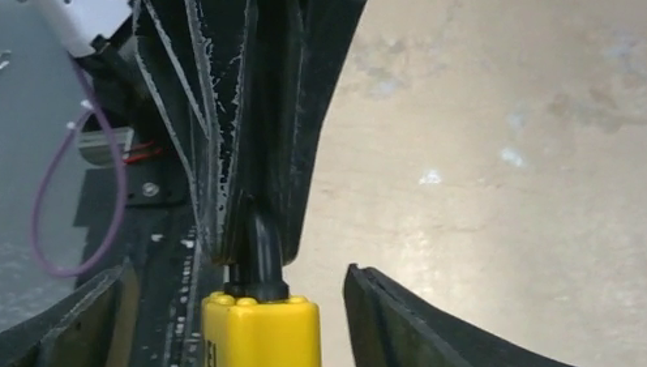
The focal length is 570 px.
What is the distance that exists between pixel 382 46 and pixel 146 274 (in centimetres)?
32.9

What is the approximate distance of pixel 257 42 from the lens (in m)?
0.14

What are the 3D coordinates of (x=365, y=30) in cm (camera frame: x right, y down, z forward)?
(4.4, -16.3, 61.0)

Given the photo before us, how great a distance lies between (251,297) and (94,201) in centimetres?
45.8

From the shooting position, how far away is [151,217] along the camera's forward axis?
529mm

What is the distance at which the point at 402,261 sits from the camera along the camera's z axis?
0.48m

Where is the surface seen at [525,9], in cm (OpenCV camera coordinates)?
(20.0, -17.4, 58.9)

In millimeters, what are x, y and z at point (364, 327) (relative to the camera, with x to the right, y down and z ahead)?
(9, 35, 141)

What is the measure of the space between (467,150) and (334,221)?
0.436 feet

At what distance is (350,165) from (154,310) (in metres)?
0.22

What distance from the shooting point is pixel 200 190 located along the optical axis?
15.6 cm

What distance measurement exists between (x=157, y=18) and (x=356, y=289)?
93 mm

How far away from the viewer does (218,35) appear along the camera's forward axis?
0.423 ft

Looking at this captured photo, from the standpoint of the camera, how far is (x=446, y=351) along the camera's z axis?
9.3 centimetres

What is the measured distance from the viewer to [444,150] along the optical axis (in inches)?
20.56

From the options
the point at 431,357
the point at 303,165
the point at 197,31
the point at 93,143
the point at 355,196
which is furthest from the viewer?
the point at 93,143

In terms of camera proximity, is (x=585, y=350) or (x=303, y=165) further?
(x=585, y=350)

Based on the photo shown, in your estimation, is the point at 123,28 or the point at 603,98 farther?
the point at 603,98

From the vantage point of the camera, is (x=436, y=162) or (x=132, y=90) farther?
(x=436, y=162)

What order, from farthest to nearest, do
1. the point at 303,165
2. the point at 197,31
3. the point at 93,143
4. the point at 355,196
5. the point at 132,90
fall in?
the point at 93,143, the point at 355,196, the point at 132,90, the point at 303,165, the point at 197,31

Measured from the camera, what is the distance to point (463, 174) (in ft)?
1.66

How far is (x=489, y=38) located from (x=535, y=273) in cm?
24.3

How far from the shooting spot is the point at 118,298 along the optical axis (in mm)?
137
